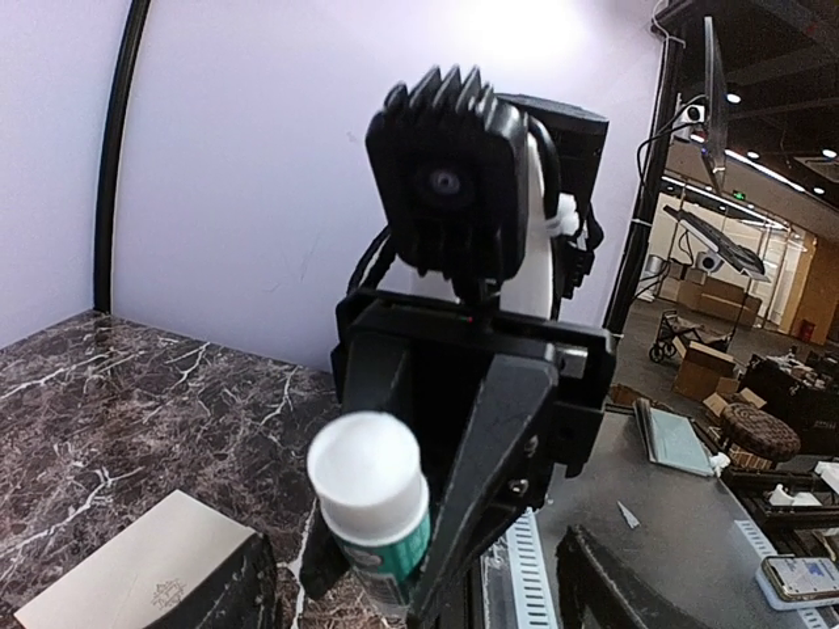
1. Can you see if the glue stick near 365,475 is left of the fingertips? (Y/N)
Y.
